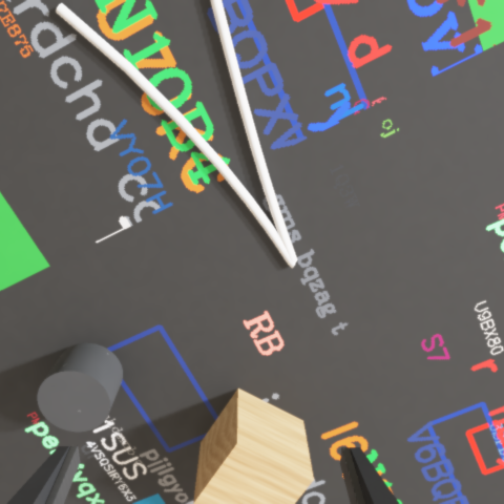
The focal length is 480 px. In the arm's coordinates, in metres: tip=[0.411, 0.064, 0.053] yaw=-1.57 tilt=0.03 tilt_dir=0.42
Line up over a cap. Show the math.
Cap: pixel (81, 387)
Going straight down, the gripper lands at: (227, 259)
Offset right in the picture: about -0.077 m
Offset up in the picture: about -0.063 m
Picture right, in the arm's axes = (cos(yaw), sin(yaw)) = (cos(-1.57), sin(-1.57)) = (0.001, -1.000)
Picture up, in the arm's axes = (-sin(yaw), cos(yaw)) = (1.000, 0.001)
Move = offset right * picture right + offset up * picture up = -0.077 * (0.001, -1.000) + (-0.063) * (1.000, 0.001) = (-0.063, 0.077) m
New position = tip + move = (0.411, 0.064) + (-0.063, 0.077) = (0.348, 0.141) m
Distance to move = sqrt((-0.063)^2 + 0.077^2) = 0.099 m
Already lined up (within 0.02 m)? 0.099 >= 0.02, so no
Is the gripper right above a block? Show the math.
Block: pixel (253, 456)
Going straight down, the gripper lands at: (227, 259)
Offset right in the picture: about 0.015 m
Offset up in the picture: about -0.090 m
Picture right, in the arm's axes = (cos(yaw), sin(yaw)) = (cos(-1.57), sin(-1.57)) = (0.001, -1.000)
Picture up, in the arm's axes = (-sin(yaw), cos(yaw)) = (1.000, 0.001)
Move = offset right * picture right + offset up * picture up = 0.015 * (0.001, -1.000) + (-0.090) * (1.000, 0.001) = (-0.090, -0.015) m
New position = tip + move = (0.411, 0.064) + (-0.090, -0.015) = (0.321, 0.049) m
Distance to move = sqrt((-0.090)^2 + (-0.015)^2) = 0.091 m
Lined up (within 0.02 m)? 0.091 >= 0.02, so no
